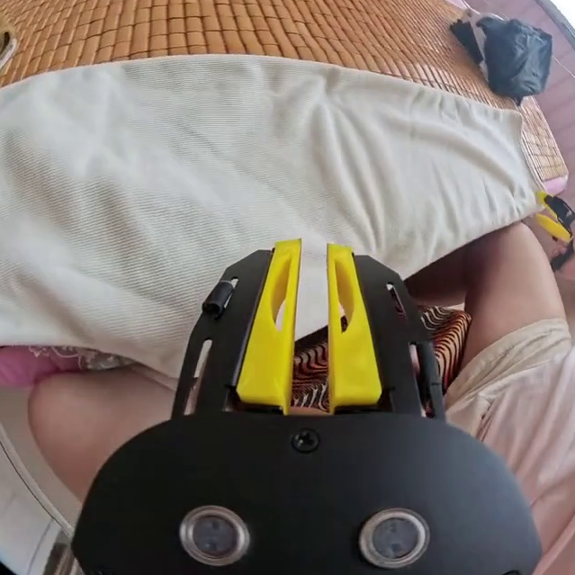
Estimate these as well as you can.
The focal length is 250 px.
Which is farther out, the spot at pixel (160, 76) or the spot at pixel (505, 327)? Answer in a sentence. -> The farther one is the spot at pixel (505, 327).
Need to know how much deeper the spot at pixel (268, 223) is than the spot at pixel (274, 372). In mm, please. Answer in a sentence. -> It's 131 mm deeper.
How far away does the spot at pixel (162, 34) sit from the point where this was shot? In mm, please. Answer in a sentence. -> I'd estimate 183 mm.
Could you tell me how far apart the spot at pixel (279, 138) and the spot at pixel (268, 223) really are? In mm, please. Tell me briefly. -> Roughly 87 mm.
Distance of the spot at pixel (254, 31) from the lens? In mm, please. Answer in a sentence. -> The spot at pixel (254, 31) sits about 219 mm away.
